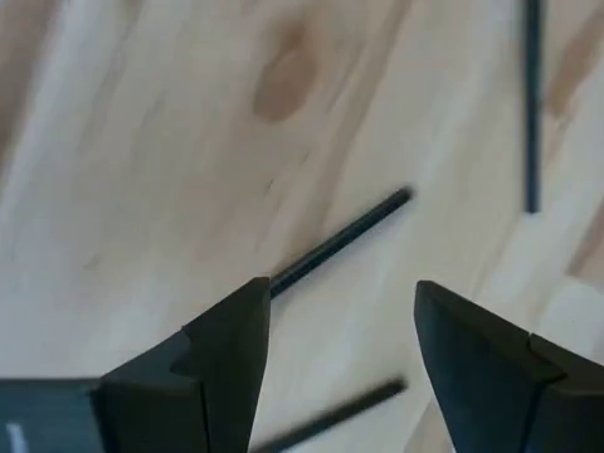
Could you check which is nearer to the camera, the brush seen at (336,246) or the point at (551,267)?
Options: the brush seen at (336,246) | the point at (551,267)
the brush seen at (336,246)
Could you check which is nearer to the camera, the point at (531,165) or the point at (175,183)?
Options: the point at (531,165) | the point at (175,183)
the point at (175,183)
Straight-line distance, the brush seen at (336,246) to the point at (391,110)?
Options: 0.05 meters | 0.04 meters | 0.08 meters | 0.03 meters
0.05 meters
